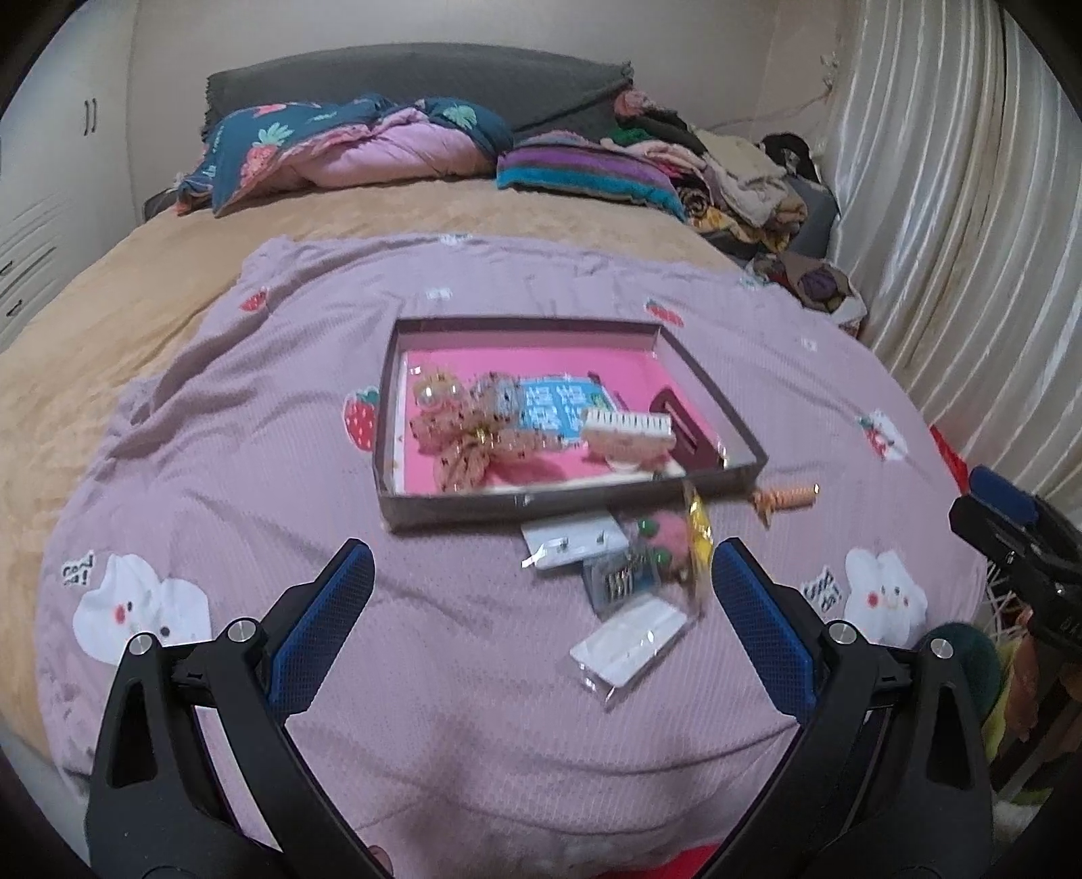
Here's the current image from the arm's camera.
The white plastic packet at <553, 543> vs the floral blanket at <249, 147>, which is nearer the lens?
the white plastic packet

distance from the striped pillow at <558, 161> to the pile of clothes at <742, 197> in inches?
~36.8in

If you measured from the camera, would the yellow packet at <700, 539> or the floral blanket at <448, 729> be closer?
the floral blanket

